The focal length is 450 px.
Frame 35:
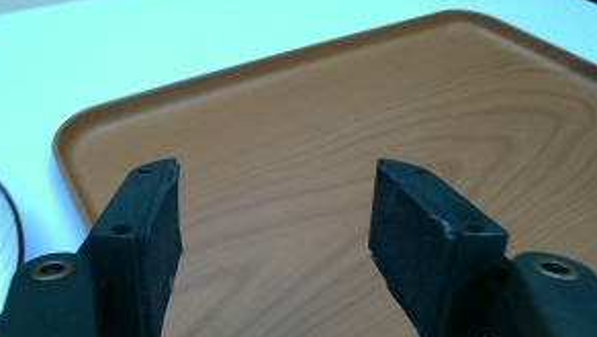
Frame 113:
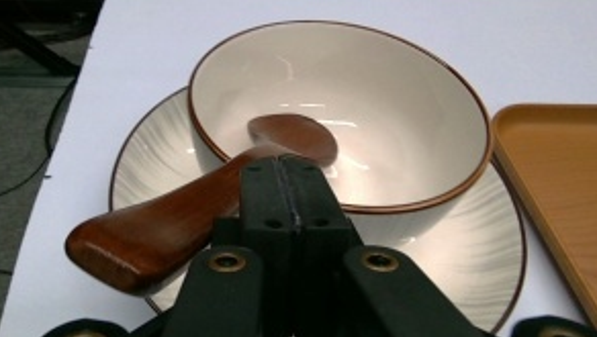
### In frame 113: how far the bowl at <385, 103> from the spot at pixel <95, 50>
8.2 in

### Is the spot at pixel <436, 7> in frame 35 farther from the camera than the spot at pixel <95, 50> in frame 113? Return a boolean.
true

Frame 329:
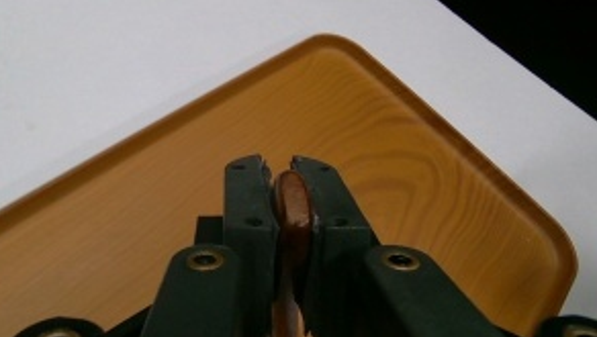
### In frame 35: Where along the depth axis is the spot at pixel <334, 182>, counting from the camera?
9.9 in

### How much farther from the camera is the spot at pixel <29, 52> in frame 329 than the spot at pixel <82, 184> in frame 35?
2.4 in

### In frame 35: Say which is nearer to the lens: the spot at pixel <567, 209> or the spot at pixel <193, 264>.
the spot at pixel <193, 264>

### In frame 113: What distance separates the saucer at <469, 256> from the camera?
8.2 in

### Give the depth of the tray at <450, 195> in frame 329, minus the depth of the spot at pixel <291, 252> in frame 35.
5.5 in

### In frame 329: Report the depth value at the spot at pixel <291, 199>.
3.8 in

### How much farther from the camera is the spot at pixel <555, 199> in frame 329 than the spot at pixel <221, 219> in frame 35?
6.9 in

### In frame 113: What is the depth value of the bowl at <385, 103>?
8.7 in

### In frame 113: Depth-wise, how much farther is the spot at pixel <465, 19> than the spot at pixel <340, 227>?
12.5 in

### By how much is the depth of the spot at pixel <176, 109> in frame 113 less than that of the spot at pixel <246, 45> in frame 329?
5.2 in

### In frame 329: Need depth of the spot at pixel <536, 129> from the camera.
17.4 in

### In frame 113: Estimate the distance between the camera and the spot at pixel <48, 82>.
50.6 in

